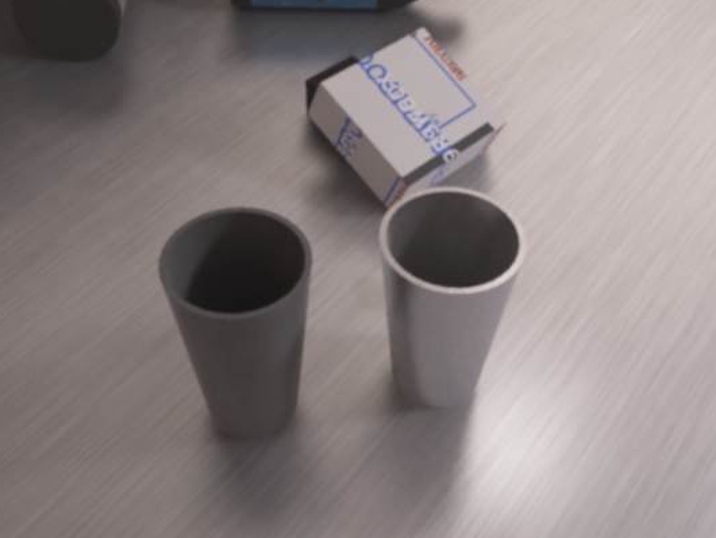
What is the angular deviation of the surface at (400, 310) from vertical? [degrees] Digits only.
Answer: 6
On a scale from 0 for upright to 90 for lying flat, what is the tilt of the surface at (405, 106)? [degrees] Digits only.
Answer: 68
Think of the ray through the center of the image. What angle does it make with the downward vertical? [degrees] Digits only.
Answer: 42
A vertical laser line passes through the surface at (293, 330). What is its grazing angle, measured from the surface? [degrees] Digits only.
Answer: 6
